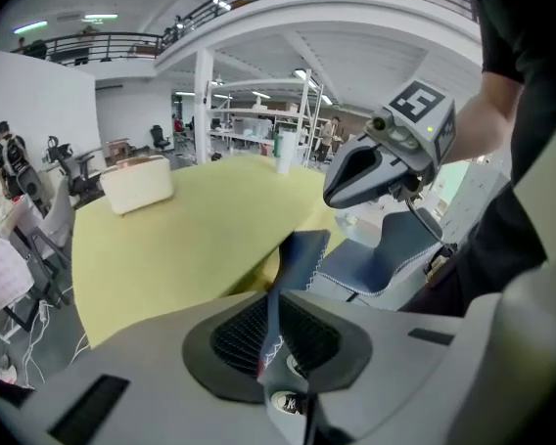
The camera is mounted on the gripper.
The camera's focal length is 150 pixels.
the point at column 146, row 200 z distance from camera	36.1 cm
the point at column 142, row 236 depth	29.5 cm
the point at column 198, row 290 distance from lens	23.3 cm
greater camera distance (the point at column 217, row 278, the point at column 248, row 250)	The point at column 248, row 250
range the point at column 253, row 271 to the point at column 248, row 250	4.9 cm
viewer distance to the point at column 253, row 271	30.5 cm
